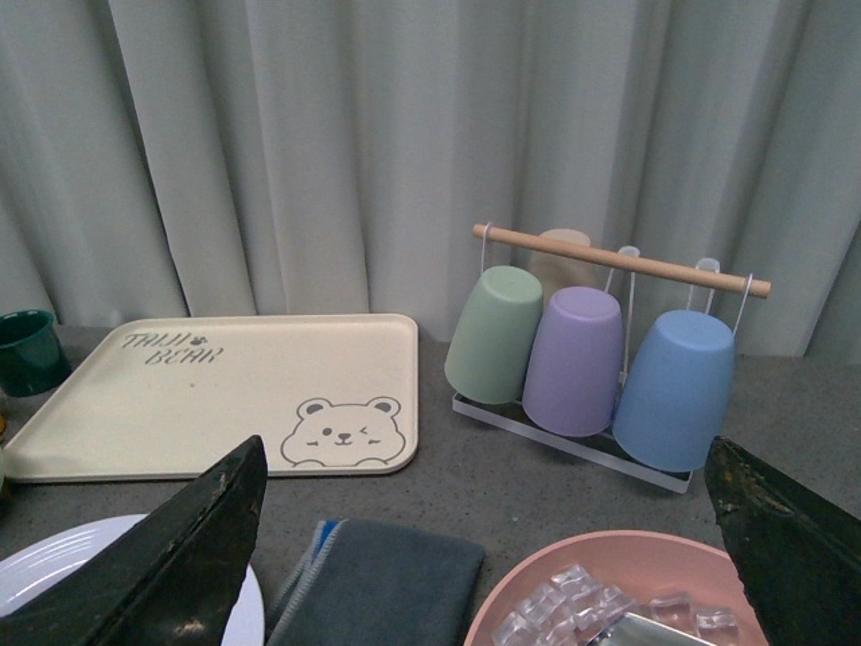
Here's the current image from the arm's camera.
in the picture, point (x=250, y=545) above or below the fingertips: below
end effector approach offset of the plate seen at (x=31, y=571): 15.8 cm
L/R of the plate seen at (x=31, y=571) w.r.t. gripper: left
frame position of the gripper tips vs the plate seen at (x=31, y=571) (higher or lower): higher
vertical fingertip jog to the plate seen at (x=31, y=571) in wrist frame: down: 26.0 cm
